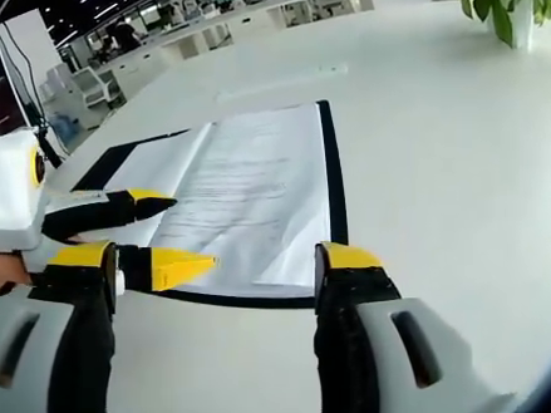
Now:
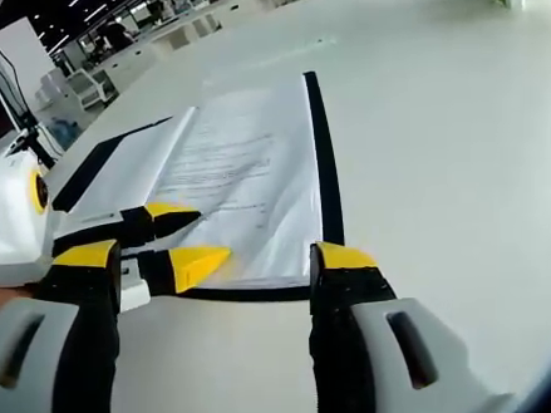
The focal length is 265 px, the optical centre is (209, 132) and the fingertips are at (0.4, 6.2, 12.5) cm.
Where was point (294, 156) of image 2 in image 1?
[307, 179]
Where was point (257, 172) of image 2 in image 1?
[273, 195]
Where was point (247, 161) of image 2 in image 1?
[263, 181]
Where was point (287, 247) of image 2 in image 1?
[298, 260]
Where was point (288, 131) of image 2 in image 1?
[302, 156]
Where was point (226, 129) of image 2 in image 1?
[242, 148]
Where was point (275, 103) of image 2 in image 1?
[290, 128]
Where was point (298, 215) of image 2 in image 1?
[308, 233]
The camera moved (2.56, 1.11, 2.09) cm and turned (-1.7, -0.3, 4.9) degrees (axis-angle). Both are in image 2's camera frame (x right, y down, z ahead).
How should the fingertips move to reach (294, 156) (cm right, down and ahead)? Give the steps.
Same point in image 1: (307, 179)
Lens distortion: too large to triangulate
Depth by eye ≈ 23.2 cm
Right of the camera ≈ 7.7 cm
Down from the camera ≈ 2.2 cm
From the fingertips = (right, down, depth) - fingertips = (7.7, 2.2, 23.2) - (0.4, 6.2, 12.5) = (7.3, -4.0, 10.7) cm
If I closed now, would that point be between the fingertips? no
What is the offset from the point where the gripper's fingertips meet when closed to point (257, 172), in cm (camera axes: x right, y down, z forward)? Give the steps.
Same point in image 1: (273, 195)
Lens distortion: small
Corrected for the turn = (273, 195) rotated by (1.7, 0.3, -4.9) degrees = (279, 181)
Disparity in x = 279 - 257 = 22 px
Pixels from centre = 279 - 209 = 70 px
Depth = (focal length * move right - pixels from centre * move ahead) / disparity = (265 * 2.56 - 70 * 2.09) / 22 = (678.4 - 146.3) / 22 = 532.1 / 22 = 24.2 cm
Right of the camera ≈ 4.5 cm
Down from the camera ≈ 3.8 cm
From the fingertips = (right, down, depth) - fingertips = (4.5, 3.8, 24.2) - (0.4, 6.2, 12.5) = (4.1, -2.4, 11.7) cm
If I closed now, would that point be between the fingertips? no
